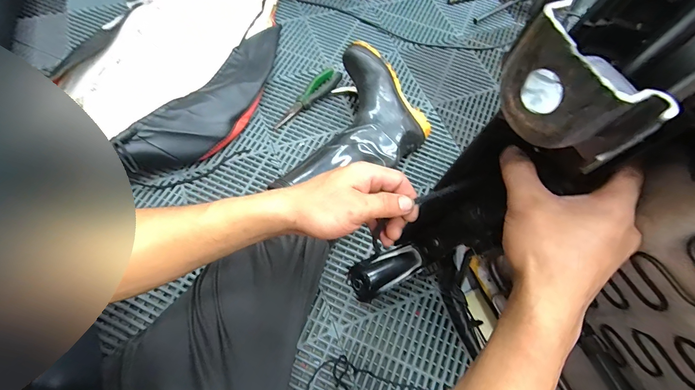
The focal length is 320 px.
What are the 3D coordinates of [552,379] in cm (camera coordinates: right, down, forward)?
(13.8, 12.4, 21.7)

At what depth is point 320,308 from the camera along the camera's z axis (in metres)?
0.567

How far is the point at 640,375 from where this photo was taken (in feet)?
1.083

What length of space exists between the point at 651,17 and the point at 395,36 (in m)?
0.771

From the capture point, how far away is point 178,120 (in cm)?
61.6

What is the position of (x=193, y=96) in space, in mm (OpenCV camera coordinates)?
(-319, -205, 666)

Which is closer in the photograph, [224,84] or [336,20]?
[224,84]

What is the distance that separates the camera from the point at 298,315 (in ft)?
1.567

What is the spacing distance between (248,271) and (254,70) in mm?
506

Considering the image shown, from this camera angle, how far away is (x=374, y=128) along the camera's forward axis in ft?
2.112

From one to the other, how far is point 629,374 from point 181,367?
51.0 cm

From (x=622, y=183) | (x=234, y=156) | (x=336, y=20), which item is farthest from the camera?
(x=336, y=20)

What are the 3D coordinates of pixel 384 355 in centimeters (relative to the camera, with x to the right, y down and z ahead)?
(6.2, 26.9, 53.8)

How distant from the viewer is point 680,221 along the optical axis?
214 millimetres

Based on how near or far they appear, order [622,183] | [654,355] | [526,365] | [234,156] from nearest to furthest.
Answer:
1. [526,365]
2. [622,183]
3. [654,355]
4. [234,156]

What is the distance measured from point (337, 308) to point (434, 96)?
1.803 ft

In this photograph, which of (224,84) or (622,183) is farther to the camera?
(224,84)

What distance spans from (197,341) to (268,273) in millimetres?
118

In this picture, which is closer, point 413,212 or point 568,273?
point 568,273

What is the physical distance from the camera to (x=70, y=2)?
0.867 m

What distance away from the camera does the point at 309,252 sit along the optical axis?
20.28 inches

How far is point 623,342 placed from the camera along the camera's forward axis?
332 millimetres

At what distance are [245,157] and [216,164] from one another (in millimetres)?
62
